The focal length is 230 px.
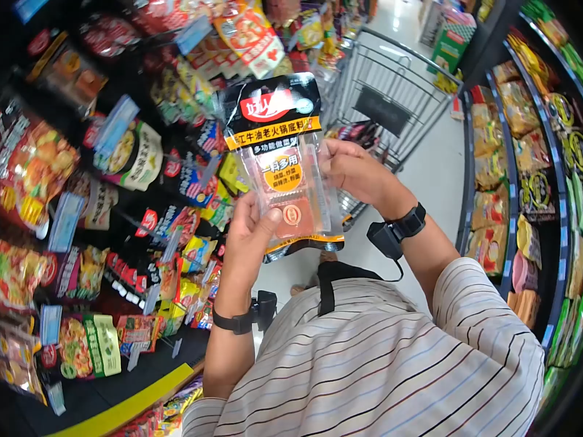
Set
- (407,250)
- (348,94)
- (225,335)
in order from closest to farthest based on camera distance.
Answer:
1. (225,335)
2. (407,250)
3. (348,94)

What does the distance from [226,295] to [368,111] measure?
1.067 metres

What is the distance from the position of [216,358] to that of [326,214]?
0.292 metres

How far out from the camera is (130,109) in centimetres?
22.7

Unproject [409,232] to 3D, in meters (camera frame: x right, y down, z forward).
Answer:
(0.181, 0.022, 0.310)

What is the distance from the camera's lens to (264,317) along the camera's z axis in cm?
34.5

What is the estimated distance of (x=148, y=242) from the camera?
595 millimetres

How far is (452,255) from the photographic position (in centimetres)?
29.5

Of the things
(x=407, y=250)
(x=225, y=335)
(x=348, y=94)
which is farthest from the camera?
(x=348, y=94)

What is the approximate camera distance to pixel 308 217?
314 millimetres

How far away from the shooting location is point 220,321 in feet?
0.988

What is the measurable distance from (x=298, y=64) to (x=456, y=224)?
1777mm

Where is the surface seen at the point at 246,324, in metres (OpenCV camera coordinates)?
(-0.068, 0.164, 0.316)

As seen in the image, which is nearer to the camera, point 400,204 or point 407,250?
point 400,204

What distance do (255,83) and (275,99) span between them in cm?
3.6

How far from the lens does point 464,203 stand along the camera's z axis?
1.357 m

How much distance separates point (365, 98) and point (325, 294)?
3.150 feet

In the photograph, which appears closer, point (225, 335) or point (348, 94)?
point (225, 335)

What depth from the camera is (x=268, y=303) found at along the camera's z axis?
1.119 ft

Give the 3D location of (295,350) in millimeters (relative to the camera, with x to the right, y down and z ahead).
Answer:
(8, 167, 248)

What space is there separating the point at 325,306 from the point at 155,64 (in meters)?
0.602

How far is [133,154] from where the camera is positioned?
1.377 ft
